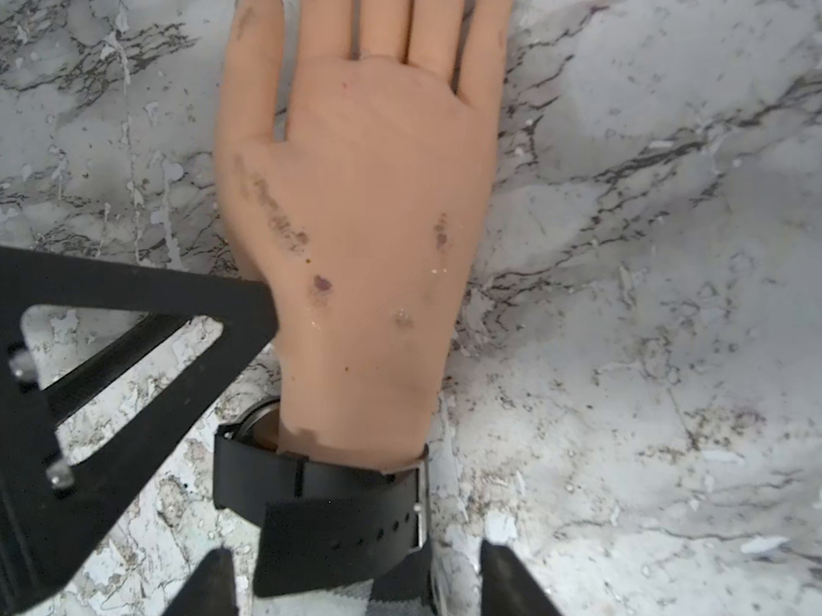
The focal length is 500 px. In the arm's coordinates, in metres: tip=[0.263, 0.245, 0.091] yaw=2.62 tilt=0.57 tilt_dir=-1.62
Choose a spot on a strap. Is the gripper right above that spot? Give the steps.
Strap: pixel (338, 517)
Spot straight below the gripper: (391, 502)
Error right in the image ≈ -0.012 m
Error up in the image ≈ -0.002 m
Image right, in the arm's axes = (cos(yaw), sin(yaw)) = (cos(2.62), sin(2.62)) = (-0.867, 0.498)
Image up, in the arm's axes = (-sin(yaw), cos(yaw)) = (-0.498, -0.867)
Move = error right × image right + error up × image up = -0.012 × (-0.867, 0.498) + (-0.002) × (-0.498, -0.867) = (0.011, -0.004) m
New position = tip + move = (0.263, 0.245) + (0.011, -0.004) = (0.274, 0.241) m
Length of the move = √(0.011² + (-0.004)²) = 0.012 m
Lined up (within 0.02 m)? 0.012 < 0.02, so yes
